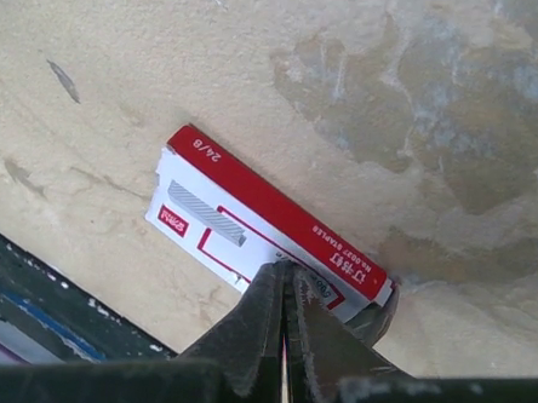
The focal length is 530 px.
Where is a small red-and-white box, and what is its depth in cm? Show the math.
Pixel: (263, 226)
Endpoints: (157, 163), (382, 335)
Apparent span = √((382 - 157)² + (335 - 163)²) = 283 px
True span ≈ 7.8 cm
Depth = focal length × true span / apparent span = 530 × 7.8 / 283 = 14.6 cm
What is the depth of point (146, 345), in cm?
26.9
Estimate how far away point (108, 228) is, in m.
0.210
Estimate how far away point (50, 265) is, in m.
0.272
